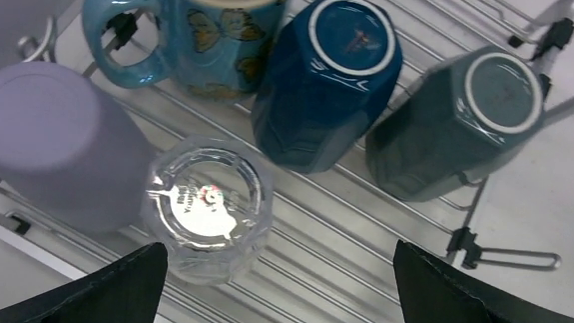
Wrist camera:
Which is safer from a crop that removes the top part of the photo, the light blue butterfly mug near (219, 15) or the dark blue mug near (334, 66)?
The dark blue mug

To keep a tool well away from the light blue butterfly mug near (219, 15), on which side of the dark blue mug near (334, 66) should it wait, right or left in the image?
Right

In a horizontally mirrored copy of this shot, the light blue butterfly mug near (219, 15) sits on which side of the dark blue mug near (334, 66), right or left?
Right

